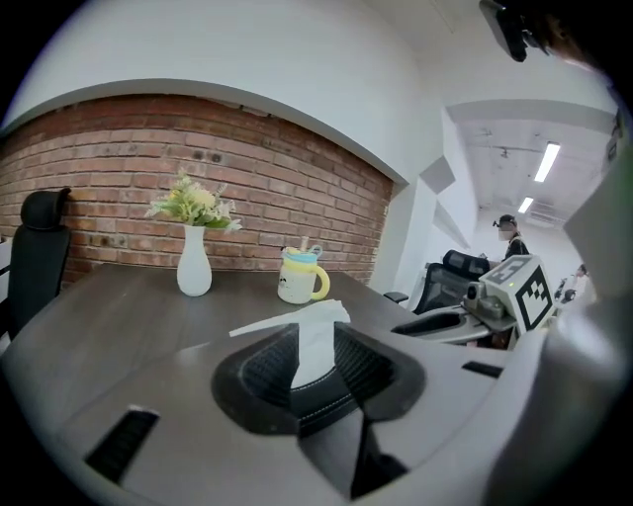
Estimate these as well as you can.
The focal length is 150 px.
> Depth reading at the surface at (262,181)?
A: 229 mm
B: 360 mm
C: 145 mm
D: 568 mm
D
> distance from camera to the surface at (409,205)?
A: 3203 mm
B: 890 mm
C: 1688 mm
D: 6077 mm
B
> Distance of the surface at (426,213) from the lens?
A: 993 mm
B: 266 mm
C: 514 mm
A
> Depth reading at the surface at (263,152)?
A: 534 mm
B: 253 mm
C: 120 mm
A
> From the camera, how far is the surface at (391,242)?
A: 497 mm
B: 1012 mm
C: 2058 mm
B
> Please tell me the depth of the surface at (209,210) as seen from the camera.
A: 325 mm
B: 219 mm
A
> How far does the camera sit from the surface at (300,277)?
A: 631 mm
B: 889 mm
C: 447 mm
C
